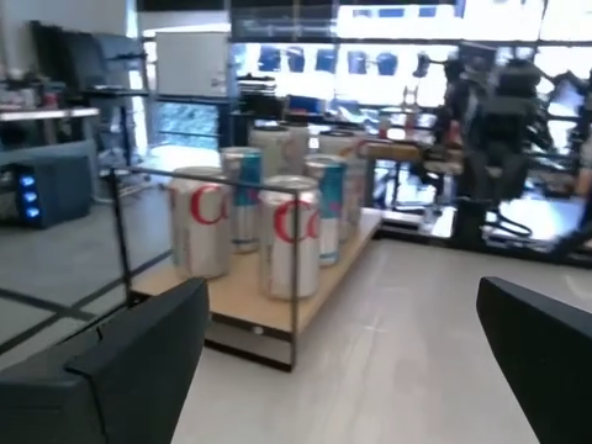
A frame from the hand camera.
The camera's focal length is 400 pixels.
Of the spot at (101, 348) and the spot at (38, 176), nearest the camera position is the spot at (101, 348).
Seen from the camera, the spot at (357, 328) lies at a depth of 46.7 cm.
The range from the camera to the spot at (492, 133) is 51.7 cm.
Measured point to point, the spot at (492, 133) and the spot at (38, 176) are 310.2 cm apart.
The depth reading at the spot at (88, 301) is 205.7 cm.
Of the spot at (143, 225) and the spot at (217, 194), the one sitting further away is the spot at (143, 225).
